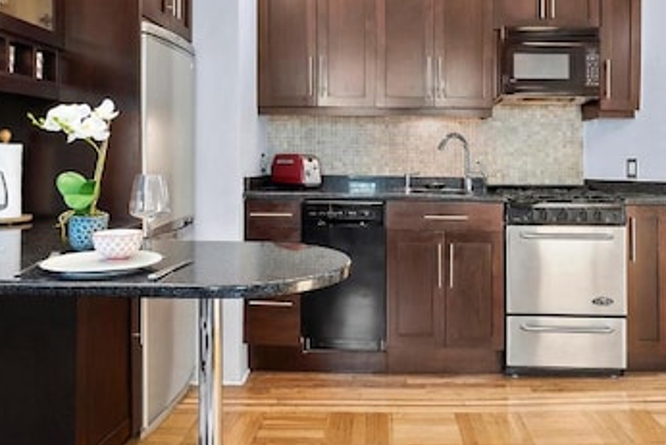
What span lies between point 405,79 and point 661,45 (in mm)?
1435

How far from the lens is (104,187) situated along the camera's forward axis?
280 centimetres

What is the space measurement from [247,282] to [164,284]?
0.51ft

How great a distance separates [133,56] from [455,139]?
6.86 feet

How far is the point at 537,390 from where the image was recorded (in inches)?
130

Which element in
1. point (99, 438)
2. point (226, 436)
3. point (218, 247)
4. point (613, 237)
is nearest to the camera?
point (218, 247)

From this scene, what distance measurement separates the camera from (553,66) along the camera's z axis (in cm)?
360

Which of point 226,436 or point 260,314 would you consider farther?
point 260,314

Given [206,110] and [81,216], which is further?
[206,110]

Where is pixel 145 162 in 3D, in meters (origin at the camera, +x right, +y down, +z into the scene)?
(-0.73, -0.24, 2.73)

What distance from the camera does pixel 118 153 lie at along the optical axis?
2.76 m

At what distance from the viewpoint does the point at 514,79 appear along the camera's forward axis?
3620 mm

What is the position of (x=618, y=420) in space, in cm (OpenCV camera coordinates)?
(122, 84, 289)

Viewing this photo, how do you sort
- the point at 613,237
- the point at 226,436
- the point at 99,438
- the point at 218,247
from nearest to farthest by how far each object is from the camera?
the point at 218,247
the point at 99,438
the point at 226,436
the point at 613,237

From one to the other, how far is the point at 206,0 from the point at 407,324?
1912mm

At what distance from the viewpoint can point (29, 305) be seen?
2.14 m

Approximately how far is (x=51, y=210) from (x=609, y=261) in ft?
8.51

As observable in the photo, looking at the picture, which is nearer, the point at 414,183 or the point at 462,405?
the point at 462,405

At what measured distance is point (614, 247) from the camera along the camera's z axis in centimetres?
338

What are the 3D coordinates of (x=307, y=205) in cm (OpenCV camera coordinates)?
(-13, -10, 353)

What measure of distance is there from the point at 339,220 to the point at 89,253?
77.3 inches

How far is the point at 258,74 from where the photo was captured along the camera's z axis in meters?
3.80

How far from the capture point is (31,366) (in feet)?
7.10
